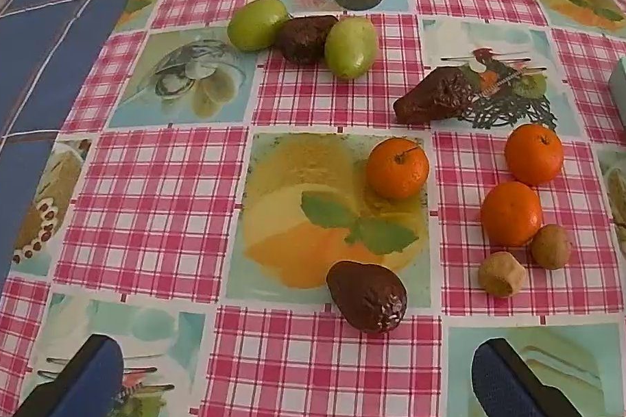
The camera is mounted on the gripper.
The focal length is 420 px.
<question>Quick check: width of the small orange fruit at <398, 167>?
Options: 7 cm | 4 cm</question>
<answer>4 cm</answer>
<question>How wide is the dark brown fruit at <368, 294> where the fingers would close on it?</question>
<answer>4 cm</answer>
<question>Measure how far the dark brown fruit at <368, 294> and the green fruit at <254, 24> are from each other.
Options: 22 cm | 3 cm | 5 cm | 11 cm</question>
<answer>22 cm</answer>
